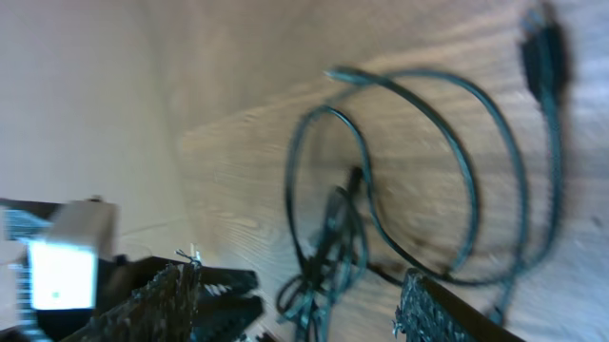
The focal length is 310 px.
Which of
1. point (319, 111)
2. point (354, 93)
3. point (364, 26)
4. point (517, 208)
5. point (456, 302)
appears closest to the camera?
point (456, 302)

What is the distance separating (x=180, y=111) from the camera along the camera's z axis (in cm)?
72.3

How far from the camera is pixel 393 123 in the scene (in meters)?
0.218

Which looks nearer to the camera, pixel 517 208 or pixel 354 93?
pixel 517 208

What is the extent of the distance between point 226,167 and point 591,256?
464mm

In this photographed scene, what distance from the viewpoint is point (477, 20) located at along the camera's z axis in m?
0.161

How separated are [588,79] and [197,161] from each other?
0.648 m

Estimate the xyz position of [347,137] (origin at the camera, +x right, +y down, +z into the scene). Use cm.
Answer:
(3.8, -2.7, 26.0)

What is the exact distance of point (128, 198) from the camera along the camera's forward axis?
76.9 centimetres

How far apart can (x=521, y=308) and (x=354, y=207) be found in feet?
0.436

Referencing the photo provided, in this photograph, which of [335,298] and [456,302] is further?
[335,298]

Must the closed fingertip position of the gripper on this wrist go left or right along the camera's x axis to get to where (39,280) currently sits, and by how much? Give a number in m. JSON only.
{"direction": "left", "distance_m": 0.124}

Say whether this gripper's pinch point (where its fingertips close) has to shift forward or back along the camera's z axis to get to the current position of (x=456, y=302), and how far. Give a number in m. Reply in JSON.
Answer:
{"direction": "back", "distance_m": 0.025}

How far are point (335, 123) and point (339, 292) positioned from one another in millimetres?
168

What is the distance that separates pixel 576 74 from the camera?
0.434 feet

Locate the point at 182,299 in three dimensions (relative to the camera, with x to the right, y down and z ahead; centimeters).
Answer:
(-3.2, 3.5, 8.1)

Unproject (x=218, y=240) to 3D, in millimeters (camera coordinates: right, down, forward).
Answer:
(-178, 153, 658)

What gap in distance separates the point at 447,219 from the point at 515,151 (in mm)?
60

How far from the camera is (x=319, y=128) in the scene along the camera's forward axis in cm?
29.1

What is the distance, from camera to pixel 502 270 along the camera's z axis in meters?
0.174

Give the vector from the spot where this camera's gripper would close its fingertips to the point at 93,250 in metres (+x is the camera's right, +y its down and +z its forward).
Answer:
(-0.100, 0.004, 0.053)

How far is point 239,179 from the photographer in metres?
0.486

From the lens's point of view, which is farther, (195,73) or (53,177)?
(53,177)

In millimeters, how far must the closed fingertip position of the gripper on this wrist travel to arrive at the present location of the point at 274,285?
384

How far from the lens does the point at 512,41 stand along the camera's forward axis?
0.149 metres

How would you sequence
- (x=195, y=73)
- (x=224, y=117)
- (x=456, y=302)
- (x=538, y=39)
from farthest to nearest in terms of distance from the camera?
(x=195, y=73) → (x=224, y=117) → (x=538, y=39) → (x=456, y=302)

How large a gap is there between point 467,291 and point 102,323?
20.4 cm
